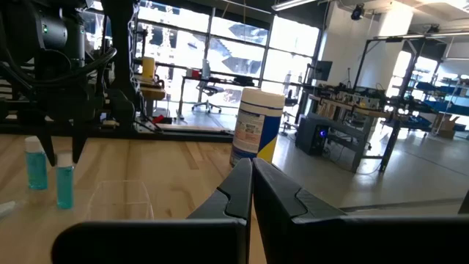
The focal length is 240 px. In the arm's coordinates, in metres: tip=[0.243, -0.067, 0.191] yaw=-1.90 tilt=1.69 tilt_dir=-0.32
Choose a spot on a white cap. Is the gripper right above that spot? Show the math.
White cap: at (33, 147)
Going straight down, the gripper lands: below the image
Offset right in the image ~ -0.312 m
Offset up in the image ~ 0.256 m
Image right, in the arm's axes = (cos(yaw), sin(yaw)) = (cos(-1.90), sin(-1.90)) = (-0.323, -0.946)
Image up, in the arm's axes = (-sin(yaw), cos(yaw)) = (0.946, -0.323)
Move = offset right * image right + offset up * image up = -0.312 * (-0.323, -0.946) + 0.256 * (0.946, -0.323) = (0.343, 0.212) m
New position = tip + move = (0.243, -0.067) + (0.343, 0.212) = (0.586, 0.145) m
Length of the move = sqrt(0.343**2 + 0.212**2) = 0.403 m
Lined up (within 0.02 m)? 0.403 >= 0.02, so no
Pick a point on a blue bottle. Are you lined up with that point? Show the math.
Blue bottle: at (64, 169)
Going straight down, the gripper lands: below the image
Offset right in the image ~ -0.240 m
Offset up in the image ~ 0.221 m
Image right, in the arm's axes = (cos(yaw), sin(yaw)) = (cos(-1.90), sin(-1.90)) = (-0.323, -0.946)
Image up, in the arm's axes = (-sin(yaw), cos(yaw)) = (0.946, -0.323)
Move = offset right * image right + offset up * image up = -0.240 * (-0.323, -0.946) + 0.221 * (0.946, -0.323) = (0.287, 0.156) m
New position = tip + move = (0.243, -0.067) + (0.287, 0.156) = (0.530, 0.089) m
Length of the move = sqrt(0.287**2 + 0.156**2) = 0.327 m
Lined up (within 0.02 m)? 0.327 >= 0.02, so no
